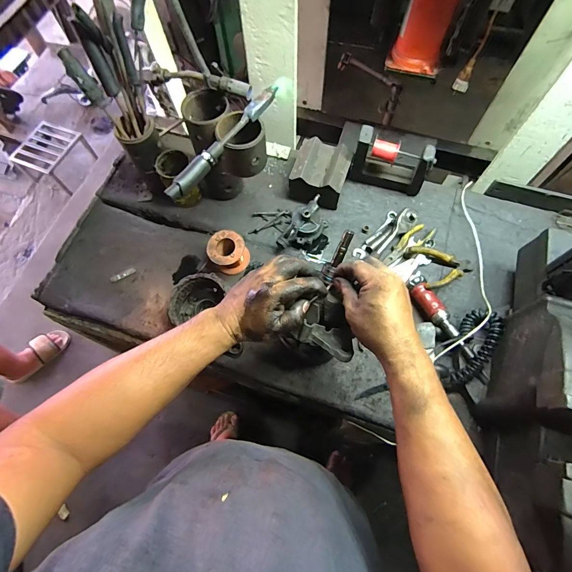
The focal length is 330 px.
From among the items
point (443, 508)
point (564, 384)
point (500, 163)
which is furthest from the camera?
point (500, 163)

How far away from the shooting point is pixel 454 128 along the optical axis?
2352mm

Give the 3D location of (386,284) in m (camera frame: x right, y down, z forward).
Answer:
(0.117, -0.002, 0.390)

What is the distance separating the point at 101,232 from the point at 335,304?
0.62 meters

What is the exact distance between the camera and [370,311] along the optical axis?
1.292ft

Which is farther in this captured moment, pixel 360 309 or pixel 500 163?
pixel 500 163

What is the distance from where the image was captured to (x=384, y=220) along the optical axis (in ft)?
2.60

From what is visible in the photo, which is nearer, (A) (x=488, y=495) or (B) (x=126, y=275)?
(A) (x=488, y=495)

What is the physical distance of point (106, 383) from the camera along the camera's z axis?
0.38 metres

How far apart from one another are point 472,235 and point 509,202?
14.2cm

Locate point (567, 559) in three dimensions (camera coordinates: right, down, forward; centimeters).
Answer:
(29.8, 28.9, 35.2)

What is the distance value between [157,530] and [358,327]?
0.905 feet

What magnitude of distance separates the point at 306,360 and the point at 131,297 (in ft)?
1.37

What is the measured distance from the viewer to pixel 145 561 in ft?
0.79

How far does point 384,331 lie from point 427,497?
169 millimetres

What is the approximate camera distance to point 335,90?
226.9cm

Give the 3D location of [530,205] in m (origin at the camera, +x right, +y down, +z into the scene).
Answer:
(0.562, -0.184, 0.766)

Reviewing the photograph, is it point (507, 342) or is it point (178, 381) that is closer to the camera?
point (178, 381)

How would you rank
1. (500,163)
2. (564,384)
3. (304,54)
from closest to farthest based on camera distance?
1. (564,384)
2. (500,163)
3. (304,54)

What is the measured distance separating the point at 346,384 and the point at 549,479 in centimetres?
33.8

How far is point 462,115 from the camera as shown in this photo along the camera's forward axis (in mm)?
2283

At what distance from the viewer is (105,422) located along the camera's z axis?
0.36 m

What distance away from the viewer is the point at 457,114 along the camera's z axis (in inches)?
90.67
